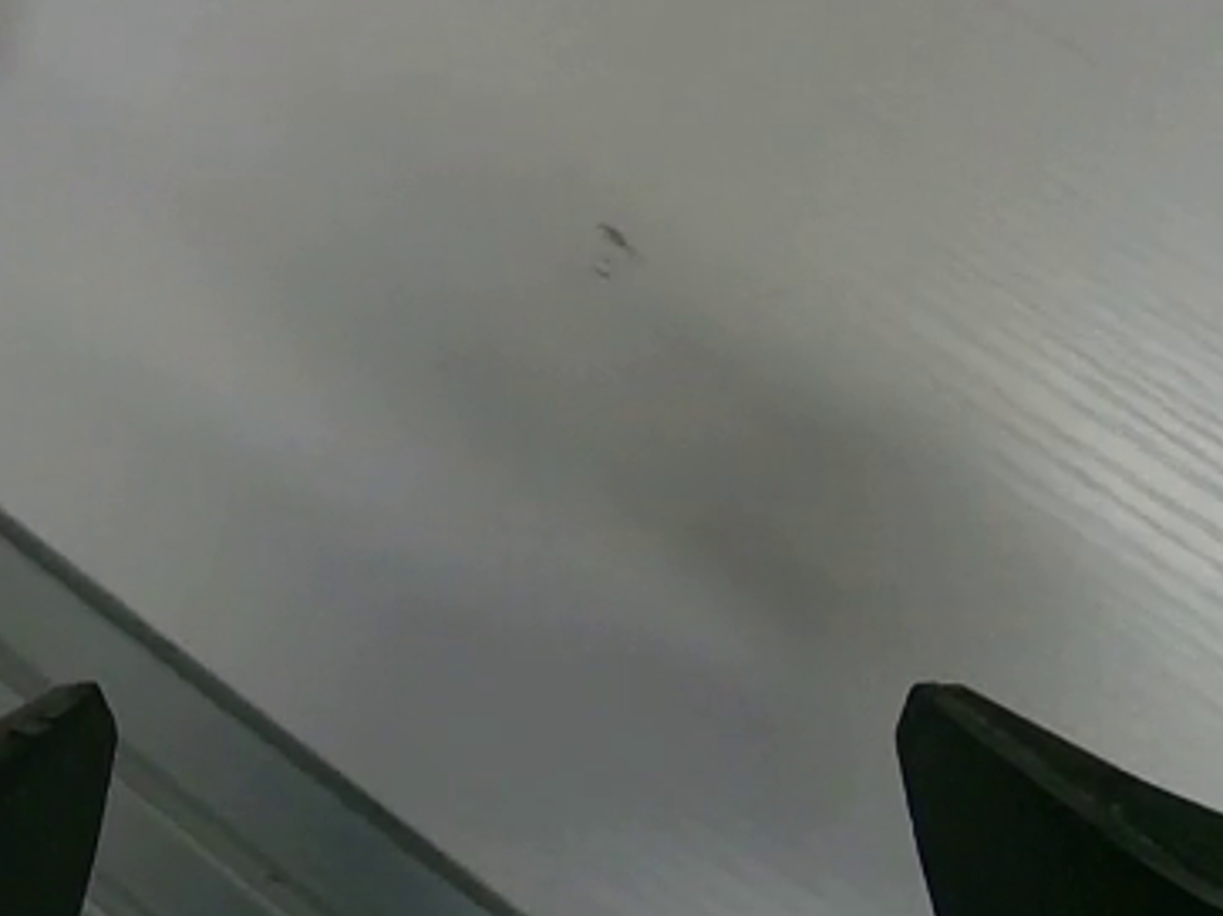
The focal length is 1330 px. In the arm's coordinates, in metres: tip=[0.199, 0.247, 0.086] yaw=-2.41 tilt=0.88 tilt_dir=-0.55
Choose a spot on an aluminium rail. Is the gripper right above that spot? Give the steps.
Aluminium rail: at (207, 779)
Going straight down, the gripper lands at: (682, 633)
Gap right in the image ≈ -0.100 m
Gap up in the image ≈ -0.034 m
Image right, in the arm's axes = (cos(yaw), sin(yaw)) = (cos(-2.41), sin(-2.41)) = (-0.744, -0.668)
Image up, in the arm's axes = (-sin(yaw), cos(yaw)) = (0.668, -0.744)
Move = gap right * image right + gap up * image up = -0.100 * (-0.744, -0.668) + (-0.034) * (0.668, -0.744) = (0.052, 0.092) m
New position = tip + move = (0.199, 0.247) + (0.052, 0.092) = (0.251, 0.339) m
Length of the move = sqrt(0.052^2 + 0.092^2) = 0.106 m
Lined up (within 0.02 m)? 0.106 >= 0.02, so no
